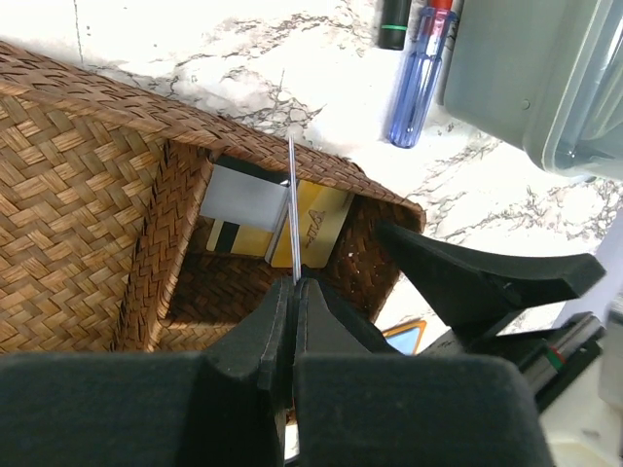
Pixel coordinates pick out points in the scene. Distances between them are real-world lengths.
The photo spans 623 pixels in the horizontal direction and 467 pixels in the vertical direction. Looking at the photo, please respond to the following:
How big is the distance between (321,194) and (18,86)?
0.630ft

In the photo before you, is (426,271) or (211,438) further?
(426,271)

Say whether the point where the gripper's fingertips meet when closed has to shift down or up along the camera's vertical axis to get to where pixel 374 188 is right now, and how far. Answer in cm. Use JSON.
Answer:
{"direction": "up", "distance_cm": 4.9}

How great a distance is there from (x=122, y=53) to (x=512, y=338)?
0.765 feet

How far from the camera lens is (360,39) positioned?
25.3cm

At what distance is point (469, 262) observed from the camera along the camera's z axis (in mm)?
191

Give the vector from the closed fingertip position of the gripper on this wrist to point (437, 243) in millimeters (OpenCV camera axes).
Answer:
(74, -16, 61)

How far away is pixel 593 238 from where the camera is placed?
61.3cm

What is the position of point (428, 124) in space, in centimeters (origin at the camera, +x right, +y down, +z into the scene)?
(9.6, -9.6, 32.0)

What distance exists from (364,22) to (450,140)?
0.139 meters

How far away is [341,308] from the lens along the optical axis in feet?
0.611

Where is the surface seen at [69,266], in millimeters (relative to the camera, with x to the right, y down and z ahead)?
(-148, 17, 229)

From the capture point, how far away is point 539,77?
225 millimetres

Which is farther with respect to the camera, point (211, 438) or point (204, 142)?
point (204, 142)

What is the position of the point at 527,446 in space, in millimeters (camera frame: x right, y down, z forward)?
(16, 16, 29)

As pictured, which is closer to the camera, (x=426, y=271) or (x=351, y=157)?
(x=426, y=271)

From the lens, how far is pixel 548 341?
143 millimetres

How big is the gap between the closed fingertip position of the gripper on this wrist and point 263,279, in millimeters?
126

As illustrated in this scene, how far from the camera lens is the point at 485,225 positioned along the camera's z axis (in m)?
0.436

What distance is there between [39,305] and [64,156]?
0.098 metres

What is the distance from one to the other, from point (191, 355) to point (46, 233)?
226 millimetres

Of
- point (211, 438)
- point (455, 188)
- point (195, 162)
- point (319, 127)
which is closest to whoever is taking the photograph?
point (211, 438)

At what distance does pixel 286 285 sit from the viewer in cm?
13.3

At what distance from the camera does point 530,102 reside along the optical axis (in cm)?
23.4

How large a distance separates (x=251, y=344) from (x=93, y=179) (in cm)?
17.9

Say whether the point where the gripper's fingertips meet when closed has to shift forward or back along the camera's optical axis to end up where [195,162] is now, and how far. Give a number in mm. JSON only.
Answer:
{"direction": "forward", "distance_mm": 25}

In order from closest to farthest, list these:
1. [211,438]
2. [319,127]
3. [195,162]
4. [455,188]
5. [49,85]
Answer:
[211,438] < [49,85] < [195,162] < [319,127] < [455,188]
